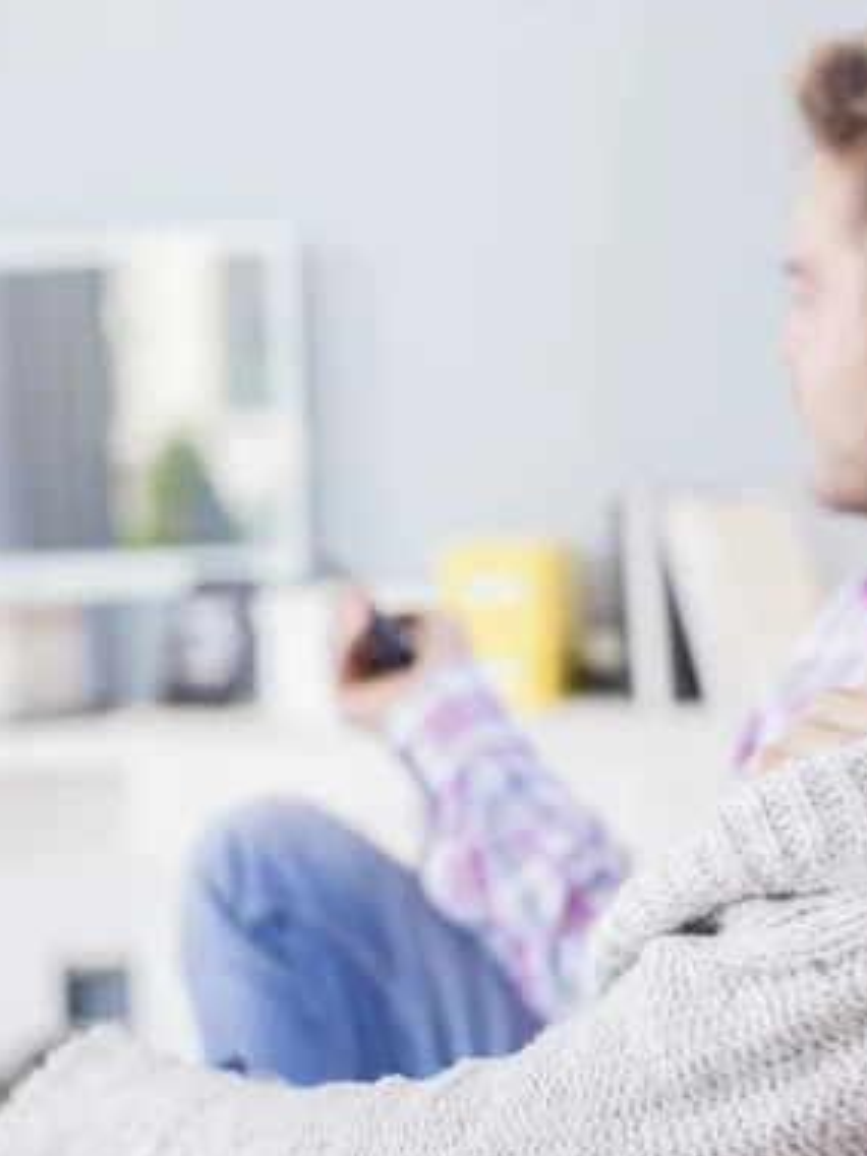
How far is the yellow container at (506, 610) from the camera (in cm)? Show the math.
Opposite edges: (511, 534), (512, 706)
Real size: about 20.3 cm
Size in pixels = sqrt((512 - 511)^2 + (706 - 534)^2) = 172 px
Focal length: about 1980 px
Distance = focal length * real size / size in pixels = 1980 * 20.3 / 172 = 233.7 cm
